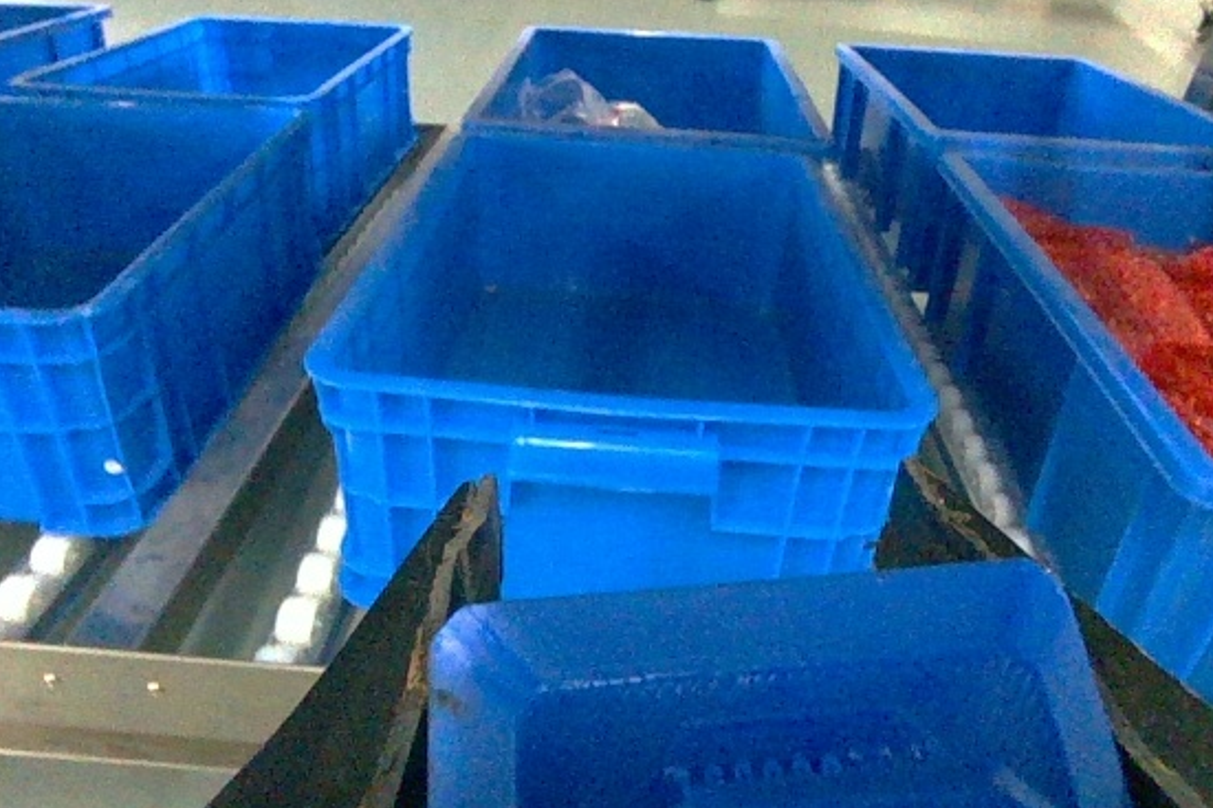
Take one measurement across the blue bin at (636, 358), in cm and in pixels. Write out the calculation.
Physical size ≈ 31.6 cm
Edges: (313, 374), (907, 345)
Size in pixels = √((907 − 313)² + (374 − 345)²) = 595 px
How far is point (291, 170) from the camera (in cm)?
80.3
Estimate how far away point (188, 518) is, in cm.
55.4
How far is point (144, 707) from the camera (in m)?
0.47
